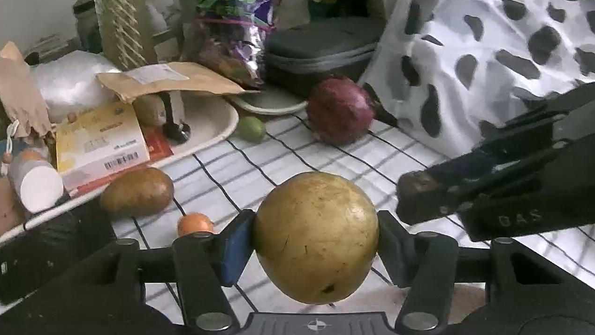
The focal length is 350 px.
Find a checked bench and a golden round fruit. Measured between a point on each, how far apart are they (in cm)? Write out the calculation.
Checked bench: at (244, 163), depth ≈ 37.3 cm
Golden round fruit: at (316, 238), depth ≈ 11.6 cm
Difference in the image plane ≈ 7.8 cm
Depth difference = 37.3 - 11.6 = 25.7 cm
Total distance = √(difference in the image plane² + depth difference²) = √(7.8² + 25.7²) = 26.9 cm
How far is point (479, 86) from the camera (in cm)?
40.9
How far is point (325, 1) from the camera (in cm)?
60.2
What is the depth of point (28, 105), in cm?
29.6
